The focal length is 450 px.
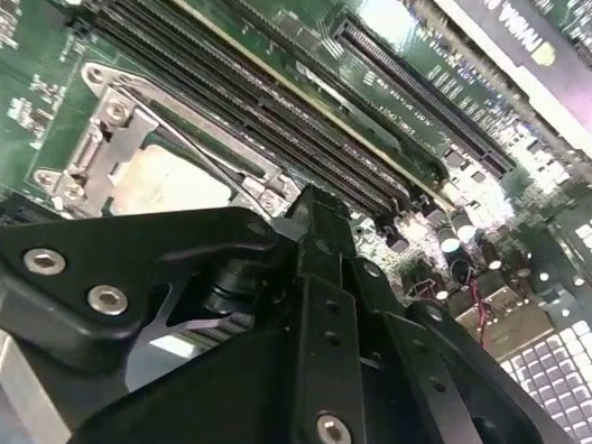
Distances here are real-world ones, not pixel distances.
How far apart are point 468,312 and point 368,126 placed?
0.110 metres

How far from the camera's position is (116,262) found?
0.080 meters

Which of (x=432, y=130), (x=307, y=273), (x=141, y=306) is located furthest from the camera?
(x=432, y=130)

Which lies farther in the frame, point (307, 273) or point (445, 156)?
point (445, 156)

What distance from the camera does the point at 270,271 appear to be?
0.113m

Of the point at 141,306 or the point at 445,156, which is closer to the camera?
the point at 141,306

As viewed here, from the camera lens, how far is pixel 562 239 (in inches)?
7.71

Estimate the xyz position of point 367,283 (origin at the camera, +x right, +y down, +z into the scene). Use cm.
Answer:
(1.9, 1.7, 12.1)

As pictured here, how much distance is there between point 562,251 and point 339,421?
0.581ft

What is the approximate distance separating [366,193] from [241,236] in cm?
9.9

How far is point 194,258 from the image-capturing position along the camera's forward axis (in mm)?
96

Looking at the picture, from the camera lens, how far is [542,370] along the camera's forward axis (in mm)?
193

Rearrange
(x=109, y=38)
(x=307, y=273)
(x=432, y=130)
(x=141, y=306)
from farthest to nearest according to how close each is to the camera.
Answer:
(x=432, y=130)
(x=109, y=38)
(x=307, y=273)
(x=141, y=306)

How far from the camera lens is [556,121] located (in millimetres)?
99

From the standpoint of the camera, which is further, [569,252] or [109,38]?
[569,252]

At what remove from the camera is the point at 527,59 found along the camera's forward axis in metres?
0.091

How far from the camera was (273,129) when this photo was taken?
17.6 cm

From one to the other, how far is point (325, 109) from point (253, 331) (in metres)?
0.107

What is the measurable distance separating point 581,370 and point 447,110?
12.0 cm

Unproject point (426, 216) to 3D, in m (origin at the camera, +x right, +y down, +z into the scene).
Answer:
(0.052, -0.002, 0.179)

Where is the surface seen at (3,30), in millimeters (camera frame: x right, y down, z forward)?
(-102, -67, 154)

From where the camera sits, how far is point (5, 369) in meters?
0.072
